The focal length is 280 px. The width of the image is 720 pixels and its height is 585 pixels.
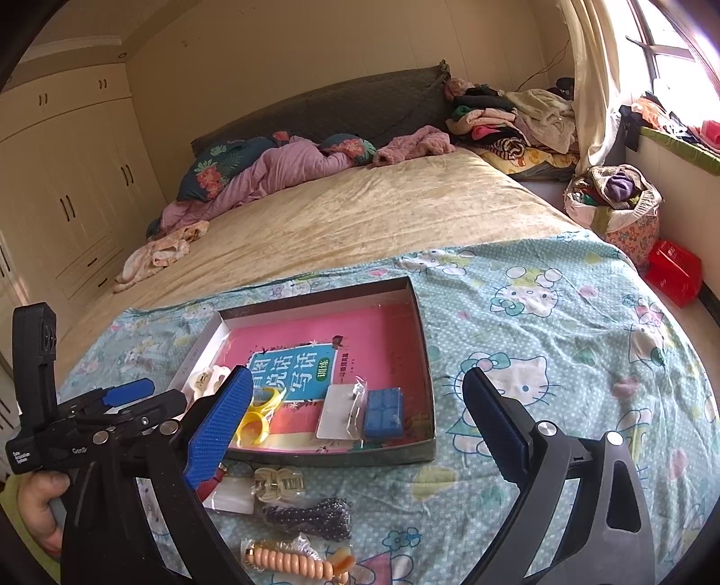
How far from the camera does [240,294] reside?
0.500 m

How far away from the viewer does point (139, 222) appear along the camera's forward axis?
1971mm

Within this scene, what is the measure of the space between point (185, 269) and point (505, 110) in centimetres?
178.5

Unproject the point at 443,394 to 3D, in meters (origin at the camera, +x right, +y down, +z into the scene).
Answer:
(0.079, 0.091, 0.233)

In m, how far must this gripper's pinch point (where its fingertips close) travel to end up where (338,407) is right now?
0.132

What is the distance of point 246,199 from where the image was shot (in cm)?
140.2

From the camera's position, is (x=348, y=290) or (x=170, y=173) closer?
(x=348, y=290)

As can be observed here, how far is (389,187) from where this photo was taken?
2.881 ft

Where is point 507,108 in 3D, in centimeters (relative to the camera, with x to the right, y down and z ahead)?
(89.0, -111.3, 118.2)

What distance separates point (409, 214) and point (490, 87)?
1791 mm

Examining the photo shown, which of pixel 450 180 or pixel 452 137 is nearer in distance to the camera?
pixel 450 180

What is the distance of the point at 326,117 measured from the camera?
5.436 ft

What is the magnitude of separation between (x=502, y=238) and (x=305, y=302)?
1.186 feet

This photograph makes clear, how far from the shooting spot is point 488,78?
142.7 centimetres

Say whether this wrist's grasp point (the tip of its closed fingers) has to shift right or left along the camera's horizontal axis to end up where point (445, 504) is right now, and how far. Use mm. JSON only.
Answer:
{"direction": "right", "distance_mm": 64}

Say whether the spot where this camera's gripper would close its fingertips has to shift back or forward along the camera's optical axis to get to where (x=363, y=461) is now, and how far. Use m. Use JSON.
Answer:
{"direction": "forward", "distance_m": 0.058}

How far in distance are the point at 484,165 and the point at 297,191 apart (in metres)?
0.853

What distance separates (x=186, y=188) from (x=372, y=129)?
1261 mm

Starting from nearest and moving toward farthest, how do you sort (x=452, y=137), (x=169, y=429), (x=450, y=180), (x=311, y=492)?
1. (x=169, y=429)
2. (x=311, y=492)
3. (x=450, y=180)
4. (x=452, y=137)

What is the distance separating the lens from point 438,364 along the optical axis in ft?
0.861

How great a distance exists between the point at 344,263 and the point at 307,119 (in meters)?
1.713

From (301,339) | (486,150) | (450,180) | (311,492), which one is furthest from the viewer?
(486,150)

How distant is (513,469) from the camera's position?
63mm

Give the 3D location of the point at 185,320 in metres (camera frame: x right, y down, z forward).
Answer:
(-0.344, 0.049, 0.473)

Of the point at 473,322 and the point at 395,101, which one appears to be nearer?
the point at 473,322

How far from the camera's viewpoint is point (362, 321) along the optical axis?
13.86 inches

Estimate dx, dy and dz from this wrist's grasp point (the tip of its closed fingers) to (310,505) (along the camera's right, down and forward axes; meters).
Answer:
(-0.037, 0.125, 0.035)
